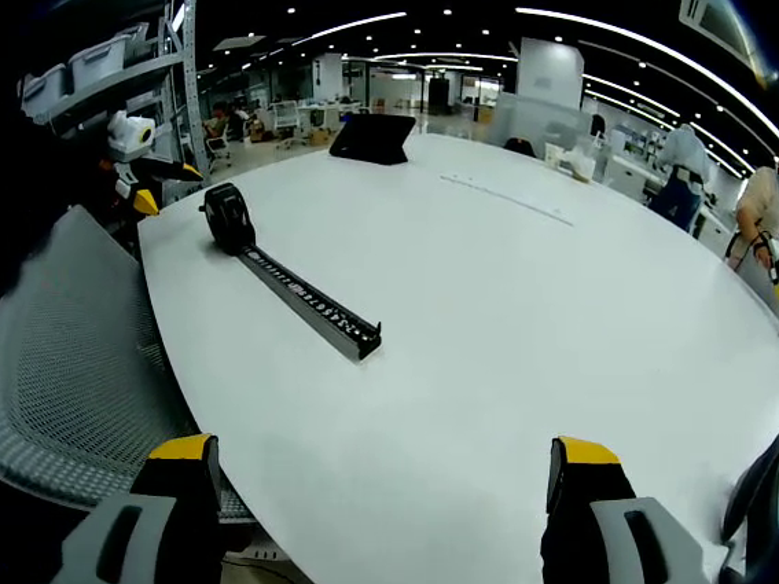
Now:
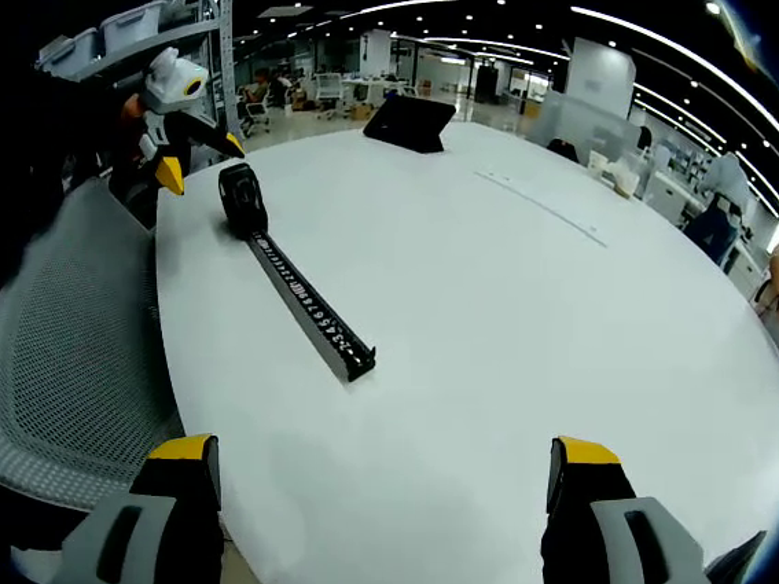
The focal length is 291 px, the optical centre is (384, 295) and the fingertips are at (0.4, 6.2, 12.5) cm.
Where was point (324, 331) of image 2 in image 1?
[329, 319]
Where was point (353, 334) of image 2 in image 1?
[357, 317]
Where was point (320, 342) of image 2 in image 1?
[326, 329]
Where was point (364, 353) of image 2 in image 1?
[371, 331]
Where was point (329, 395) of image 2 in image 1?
[338, 375]
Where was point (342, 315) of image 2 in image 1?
[342, 305]
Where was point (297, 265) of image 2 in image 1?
[291, 270]
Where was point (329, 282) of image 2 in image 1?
[323, 280]
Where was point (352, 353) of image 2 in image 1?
[358, 333]
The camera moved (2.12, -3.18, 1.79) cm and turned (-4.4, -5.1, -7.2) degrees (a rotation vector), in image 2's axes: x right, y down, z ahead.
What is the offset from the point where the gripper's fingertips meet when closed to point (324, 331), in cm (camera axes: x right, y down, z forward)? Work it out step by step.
Same point in image 1: (329, 319)
Lens distortion: small
Without the rotation = (329, 319) rotated by (4.4, 5.1, 7.2) degrees = (354, 291)
Disparity in y = 291 - 331 = -40 px
Pixels from centre = 291 - 295 = -4 px
Depth = (focal length * move down - pixels from centre * move ahead) / disparity = (291 * (-3.18) - (-4) * 1.79) / (-40) = (-925.38 - (-7.16)) / (-40) = -918.22 / (-40) = 23.0 cm
Right of the camera = (x - centre x) * depth / focal length = (324 - 384) * 23.0 / 291 = -4.7 cm
Down from the camera = (y - centre y) * depth / focal length = (331 - 295) * 23.0 / 291 = 2.8 cm
Offset = (right, down, depth) - fingertips = (-4.7, 2.8, 23.0) - (0.4, 6.2, 12.5) = (-5.1, -3.4, 10.5) cm
If I closed now, would that point be between the fingertips? no
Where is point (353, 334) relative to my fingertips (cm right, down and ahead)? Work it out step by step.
Same point in image 1: (357, 317)
Lens distortion: small
Without the rotation = (357, 317) rotated by (4.4, 5.1, 7.2) degrees = (382, 293)
Disparity in y = 293 - 334 = -41 px
Pixels from centre = 293 - 295 = -2 px
Depth = (focal length * move down - pixels from centre * move ahead) / disparity = (291 * (-3.18) - (-2) * 1.79) / (-41) = (-925.38 - (-3.58)) / (-41) = -921.8 / (-41) = 22.5 cm
Right of the camera = (x - centre x) * depth / focal length = (353 - 384) * 22.5 / 291 = -2.4 cm
Down from the camera = (y - centre y) * depth / focal length = (334 - 295) * 22.5 / 291 = 3.0 cm
Offset = (right, down, depth) - fingertips = (-2.4, 3.0, 22.5) - (0.4, 6.2, 12.5) = (-2.8, -3.2, 10.0) cm
If I closed now, would that point be between the fingertips? no
